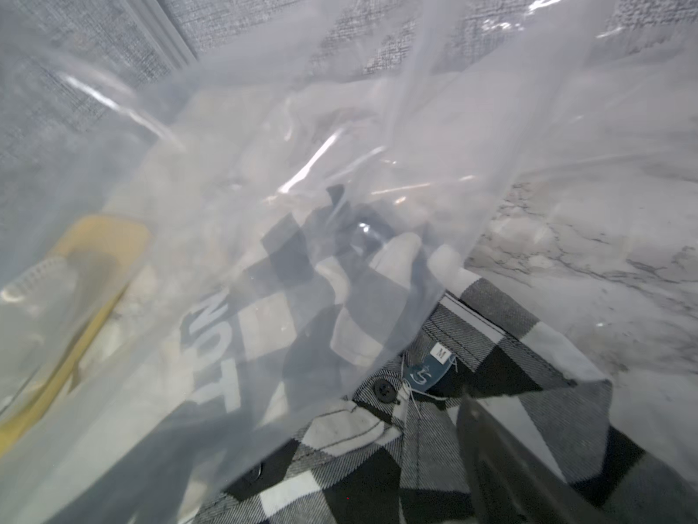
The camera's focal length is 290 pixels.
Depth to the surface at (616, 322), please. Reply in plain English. Measured from the camera, the surface at (616, 322) is 7.4 inches away.
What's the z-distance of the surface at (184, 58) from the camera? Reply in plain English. The surface at (184, 58) sits 21.9 inches from the camera.
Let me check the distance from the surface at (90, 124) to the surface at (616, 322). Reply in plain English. The segment joining the surface at (90, 124) and the surface at (616, 322) has a length of 28.3 inches.
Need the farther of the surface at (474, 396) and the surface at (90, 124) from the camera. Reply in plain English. Comparing the surface at (474, 396) with the surface at (90, 124), the object at greater depth is the surface at (90, 124).
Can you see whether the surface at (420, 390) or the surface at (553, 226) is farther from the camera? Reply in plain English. Of the surface at (420, 390) and the surface at (553, 226), the more distant from the viewpoint is the surface at (553, 226).
